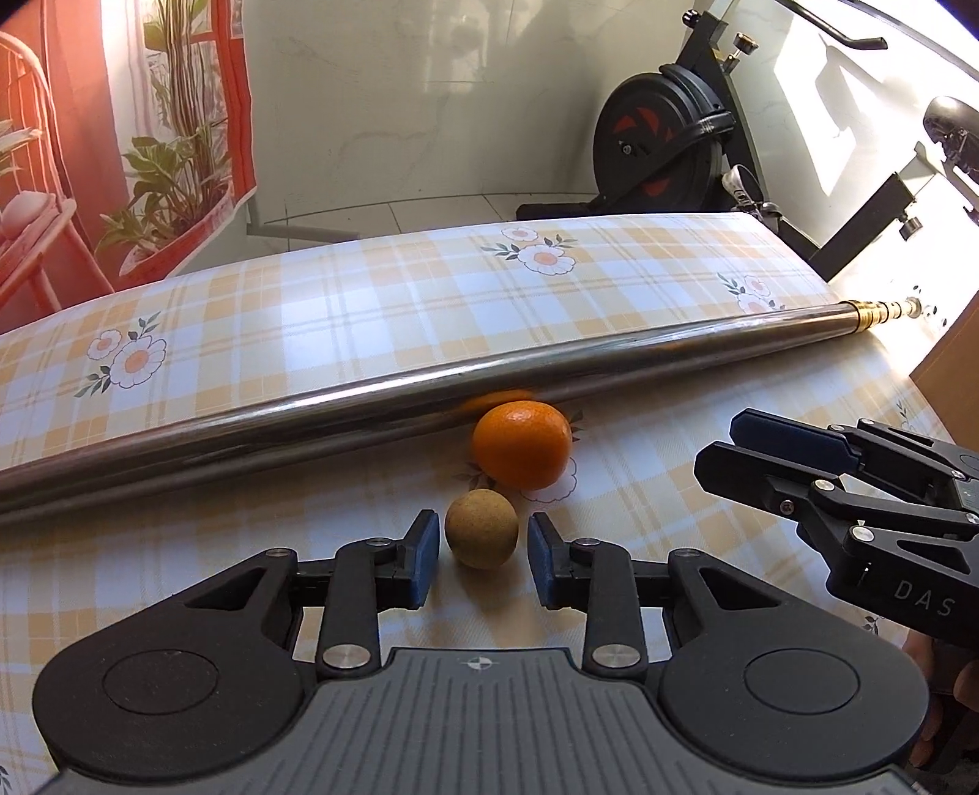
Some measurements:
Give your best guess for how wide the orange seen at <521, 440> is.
From the image, the width of the orange seen at <521, 440> is estimated at 3.8 cm.

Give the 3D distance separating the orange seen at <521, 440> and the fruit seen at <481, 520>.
Between the orange seen at <521, 440> and the fruit seen at <481, 520>, the distance is 3.7 cm.

